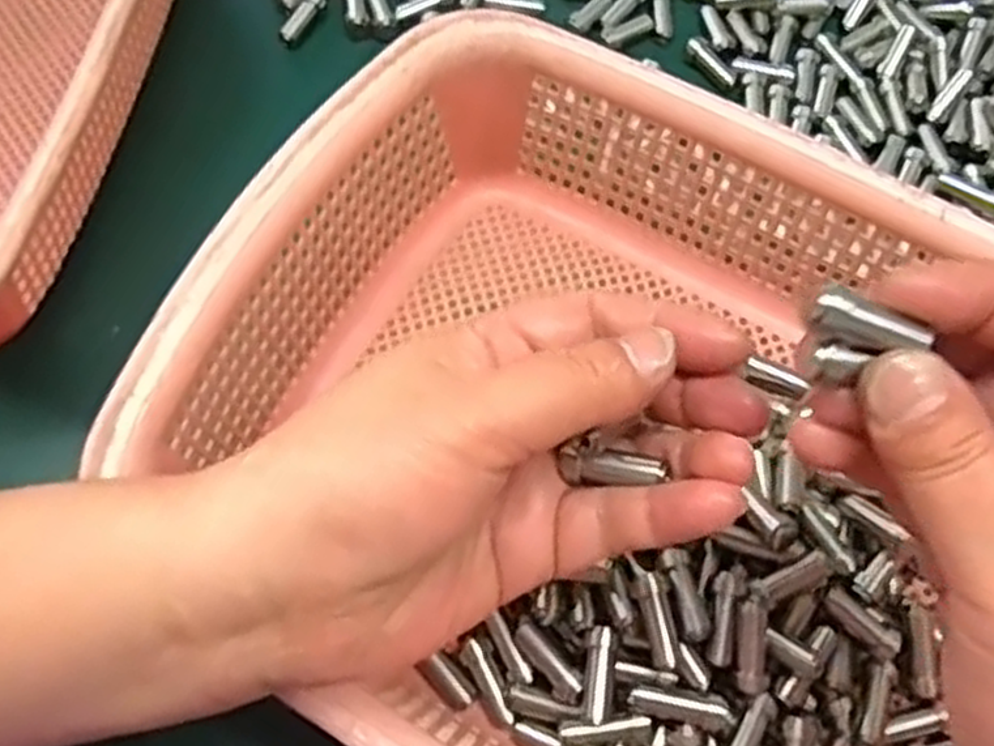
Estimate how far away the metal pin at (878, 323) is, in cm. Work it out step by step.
Edges: (815, 295), (932, 350)
Actual size: about 2.6 cm
Size in the image = sqrt((932 - 815)^2 + (350 - 295)^2) = 129 px
Focal length: about 1000 px
Distance = focal length * actual size / size in the image = 1000 * 2.6 / 129 = 20.2 cm
